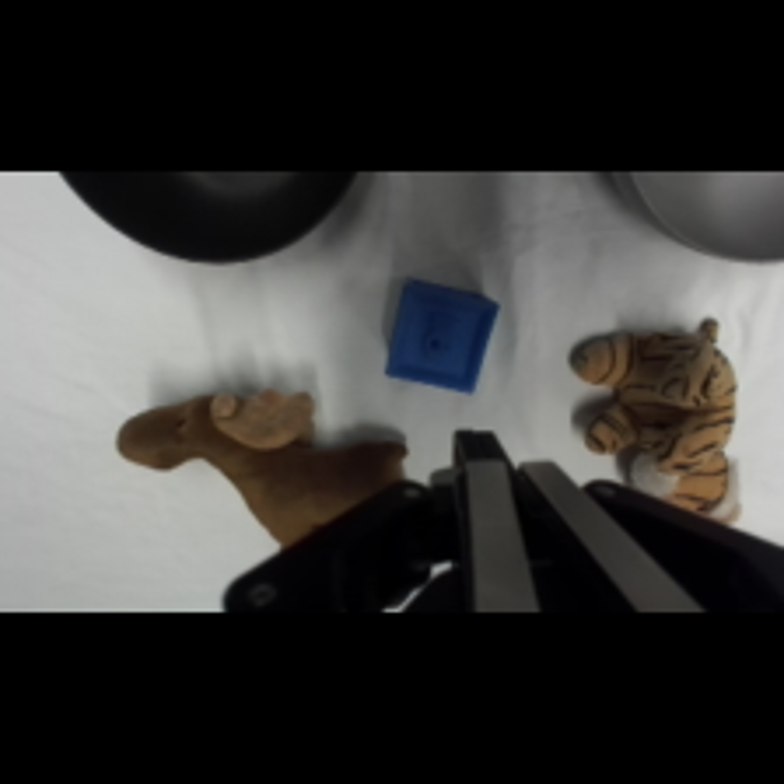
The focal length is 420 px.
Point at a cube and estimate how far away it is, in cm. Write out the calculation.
Location: (439, 334)
Edges: (392, 326), (485, 345)
Size in the image = sqrt((485 - 392)**2 + (345 - 326)**2) = 95 px
Physical size ~ 5.6 cm
Depth = focal length * physical size / size in the image = 420 * 5.6 / 95 = 24.8 cm
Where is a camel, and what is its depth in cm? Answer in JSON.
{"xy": [264, 446], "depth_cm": 26.3}
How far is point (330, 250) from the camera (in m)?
0.283
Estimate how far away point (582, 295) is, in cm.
28.9
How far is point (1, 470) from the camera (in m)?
0.338
